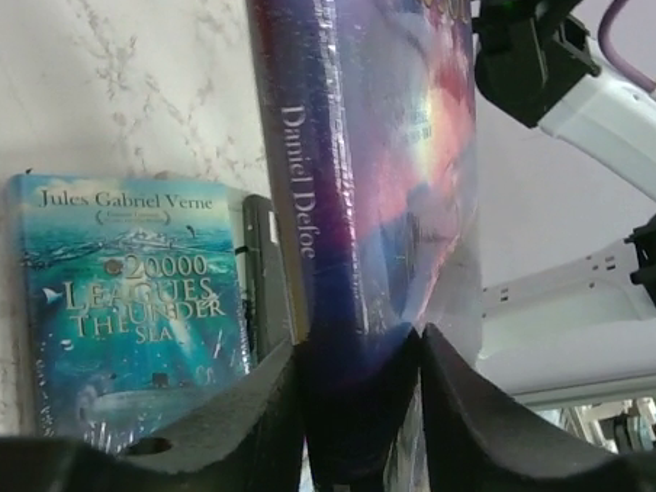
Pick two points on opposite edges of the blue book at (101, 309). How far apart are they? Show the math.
Real span ≈ 14.9 cm
Opposite edges: (26, 317), (240, 296)
Span in pixels = √((240 - 26)² + (317 - 296)²) = 215 px
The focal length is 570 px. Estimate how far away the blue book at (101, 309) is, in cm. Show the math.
Depth = focal length · real span / span in pixels = 570 · 14.9 / 215 = 39.5 cm
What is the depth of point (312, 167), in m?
0.10
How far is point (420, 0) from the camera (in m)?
0.16
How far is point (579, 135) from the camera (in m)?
0.39
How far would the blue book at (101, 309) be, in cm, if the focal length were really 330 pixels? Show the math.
Depth = focal length · real span / span in pixels = 330 · 14.9 / 215 = 22.9 cm
